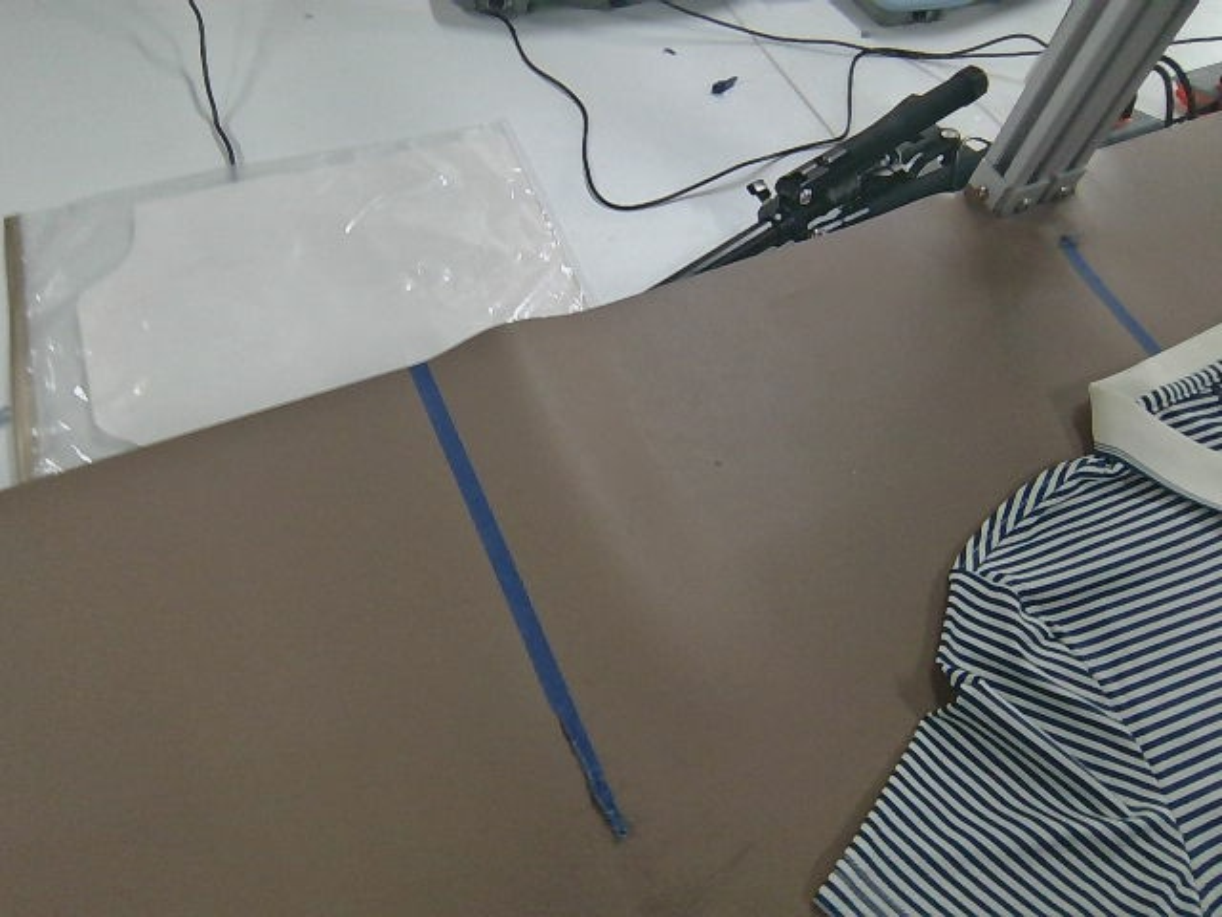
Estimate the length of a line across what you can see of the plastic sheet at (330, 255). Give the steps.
Real size ~ 37.2 cm
Opposite edges: (16, 351), (537, 193)
Apparent size = sqrt((537 - 16)**2 + (351 - 193)**2) = 544 px
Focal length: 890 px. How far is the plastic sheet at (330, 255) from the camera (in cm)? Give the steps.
Distance from the camera = focal length * real size / apparent size = 890 * 37.2 / 544 = 60.9 cm
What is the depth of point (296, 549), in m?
0.41
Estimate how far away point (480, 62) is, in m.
0.76
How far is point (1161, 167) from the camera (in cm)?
59.8
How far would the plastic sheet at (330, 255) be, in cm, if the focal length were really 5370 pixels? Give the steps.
Distance from the camera = focal length * real size / apparent size = 5370 * 37.2 / 544 = 367.2 cm
